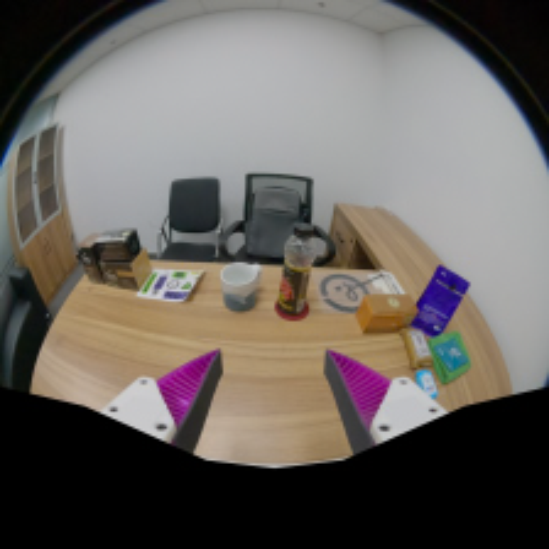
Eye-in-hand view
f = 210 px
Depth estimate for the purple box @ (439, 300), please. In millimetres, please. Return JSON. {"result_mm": 457}
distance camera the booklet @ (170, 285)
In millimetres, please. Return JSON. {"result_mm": 583}
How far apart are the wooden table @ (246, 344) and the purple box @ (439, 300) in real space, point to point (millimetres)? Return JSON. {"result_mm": 525}
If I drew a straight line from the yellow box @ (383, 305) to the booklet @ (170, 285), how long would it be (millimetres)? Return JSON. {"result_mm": 590}
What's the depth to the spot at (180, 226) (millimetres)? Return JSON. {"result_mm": 1425}
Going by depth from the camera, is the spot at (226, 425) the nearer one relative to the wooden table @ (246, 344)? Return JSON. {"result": true}
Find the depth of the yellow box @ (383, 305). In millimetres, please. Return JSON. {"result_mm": 476}
